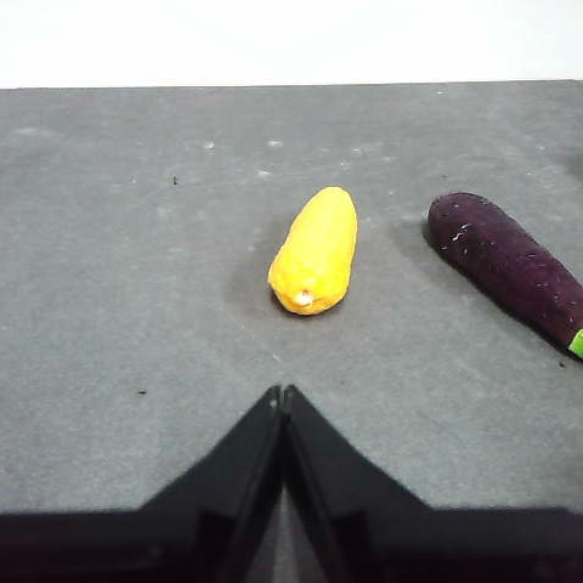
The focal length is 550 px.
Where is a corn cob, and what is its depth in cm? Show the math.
Pixel: (316, 252)
Edges: (288, 235), (351, 268)
Size in pixels = √((351 − 288)² + (268 − 235)²) = 71 px
Actual size ≈ 4.3 cm
Depth = focal length × actual size ÷ size in pixels = 550 × 4.3 ÷ 71 = 33.3 cm
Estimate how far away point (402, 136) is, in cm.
54.6
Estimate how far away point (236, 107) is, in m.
0.61
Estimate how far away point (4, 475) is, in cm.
22.9
